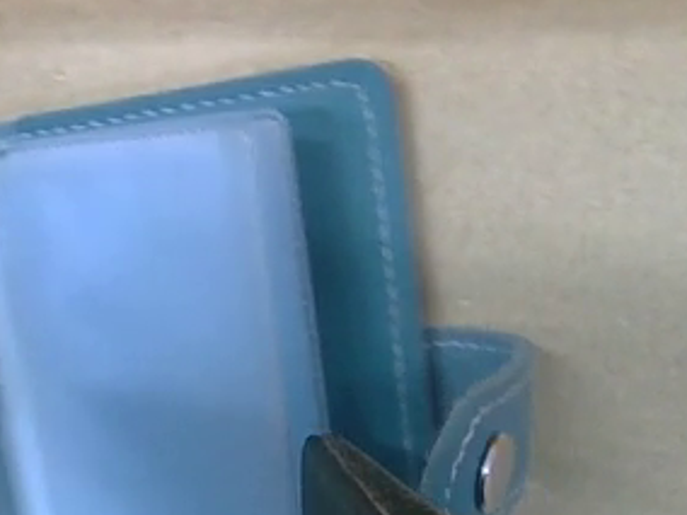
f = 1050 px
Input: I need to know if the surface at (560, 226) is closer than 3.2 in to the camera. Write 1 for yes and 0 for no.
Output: 0
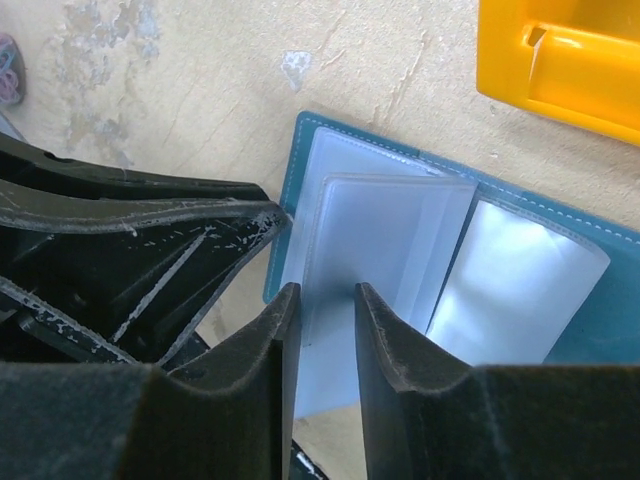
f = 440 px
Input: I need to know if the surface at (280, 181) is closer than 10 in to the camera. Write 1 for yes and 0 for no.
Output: 1
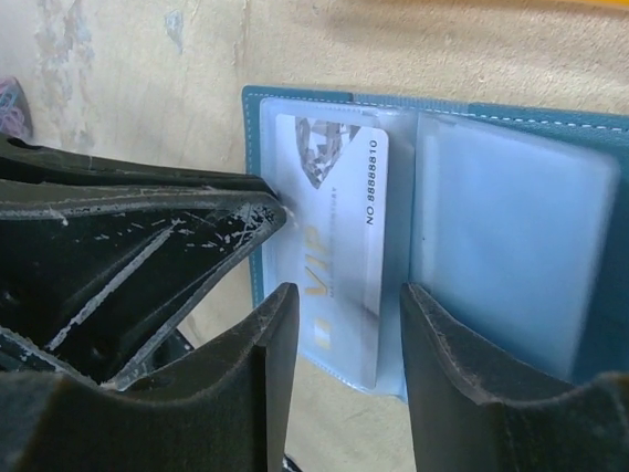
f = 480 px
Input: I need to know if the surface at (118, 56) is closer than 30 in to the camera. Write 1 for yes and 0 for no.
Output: 1
